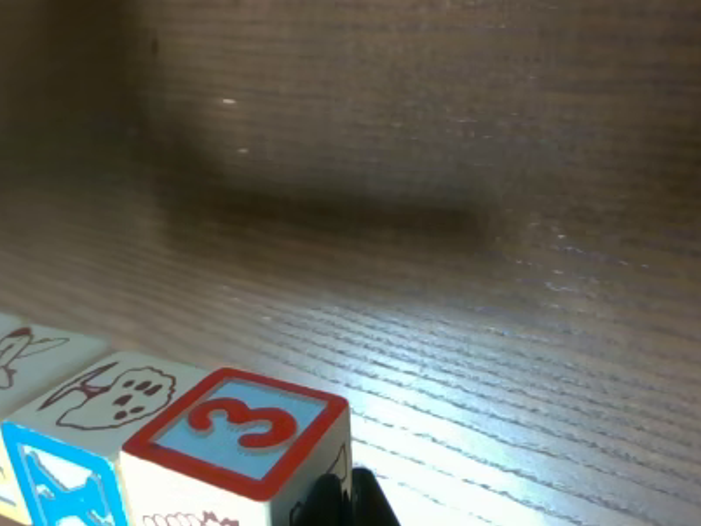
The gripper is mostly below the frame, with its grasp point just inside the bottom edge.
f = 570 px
Input: What's the spacing between the jaw tips and the pale wooden cube at pixel (227, 458)? Roughly is fine.
Output: 2 cm.
